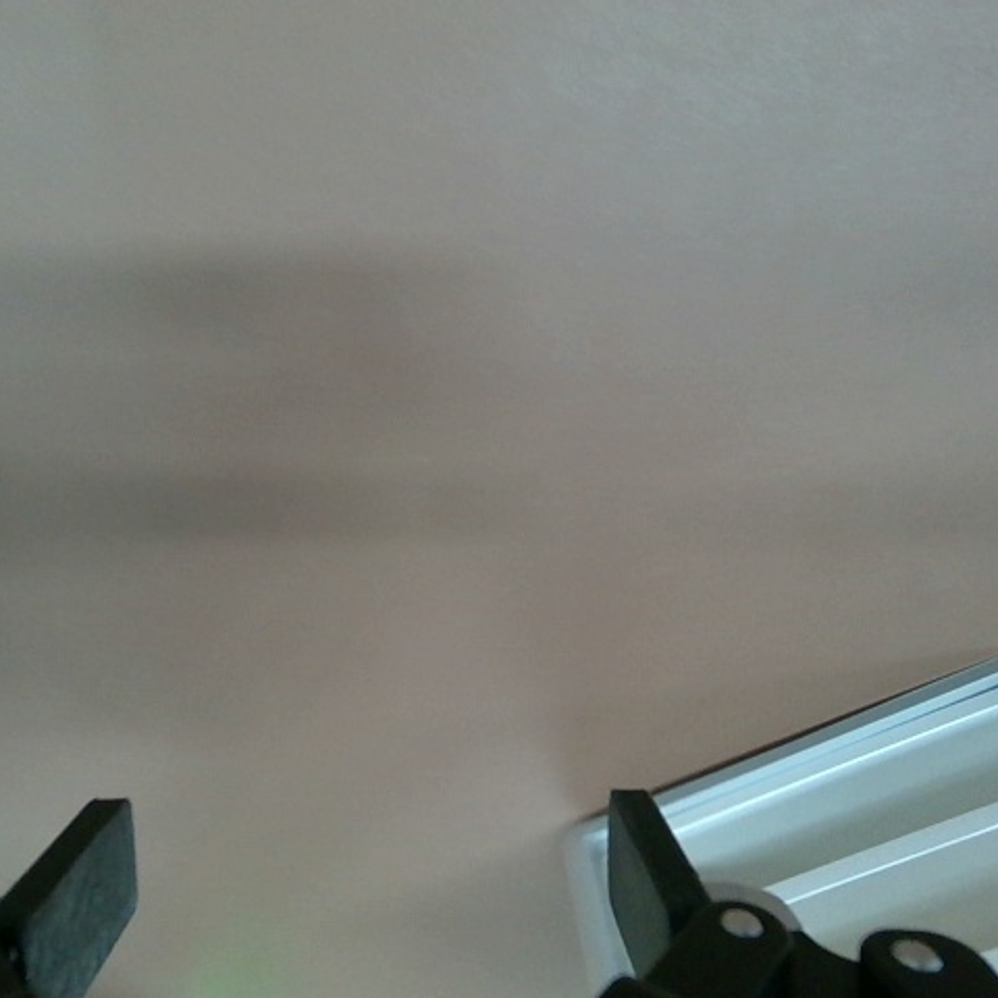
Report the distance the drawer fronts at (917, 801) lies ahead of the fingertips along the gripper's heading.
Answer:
Approx. 0.249 m.
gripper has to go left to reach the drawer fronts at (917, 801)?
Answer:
No.
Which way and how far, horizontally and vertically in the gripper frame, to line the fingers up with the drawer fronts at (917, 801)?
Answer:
Right 0.269 m / down 0.115 m.
